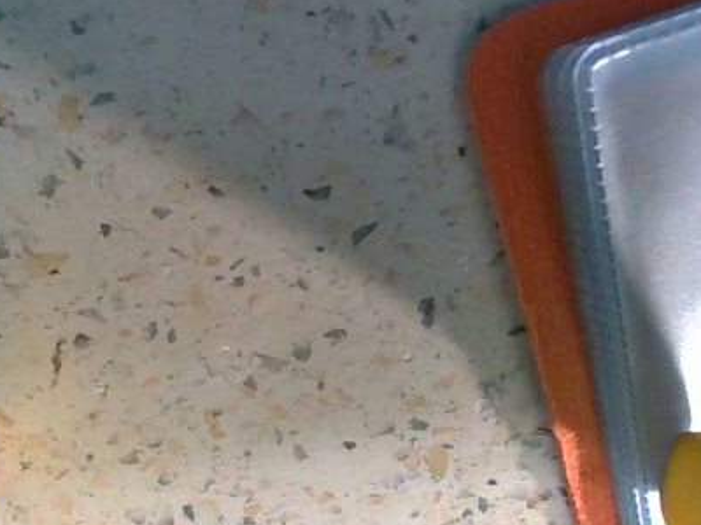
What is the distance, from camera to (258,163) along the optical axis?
79 millimetres

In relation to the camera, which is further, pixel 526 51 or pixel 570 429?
pixel 570 429

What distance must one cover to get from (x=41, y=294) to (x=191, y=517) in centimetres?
4.1

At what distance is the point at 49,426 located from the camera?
0.301ft

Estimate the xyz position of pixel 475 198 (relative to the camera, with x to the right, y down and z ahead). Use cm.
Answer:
(1.5, -0.8, 8.3)

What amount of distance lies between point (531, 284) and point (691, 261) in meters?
0.019

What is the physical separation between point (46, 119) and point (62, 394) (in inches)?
1.47

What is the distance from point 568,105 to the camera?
73 millimetres

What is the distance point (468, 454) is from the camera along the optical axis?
0.101 meters

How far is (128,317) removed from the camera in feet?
0.281

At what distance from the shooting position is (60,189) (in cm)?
7.8

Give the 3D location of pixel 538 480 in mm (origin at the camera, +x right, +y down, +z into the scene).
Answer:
(28, 32, 104)

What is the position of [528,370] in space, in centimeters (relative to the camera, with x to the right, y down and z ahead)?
(2.4, 1.5, 9.5)

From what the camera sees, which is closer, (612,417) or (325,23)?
(325,23)

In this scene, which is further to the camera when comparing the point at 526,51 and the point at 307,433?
the point at 307,433

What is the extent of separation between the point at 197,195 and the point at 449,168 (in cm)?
3.0

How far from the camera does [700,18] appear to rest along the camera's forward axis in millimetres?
70

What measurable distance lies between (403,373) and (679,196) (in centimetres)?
4.0

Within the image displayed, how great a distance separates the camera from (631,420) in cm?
9.5

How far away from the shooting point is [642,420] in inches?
3.75

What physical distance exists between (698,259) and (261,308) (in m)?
0.054
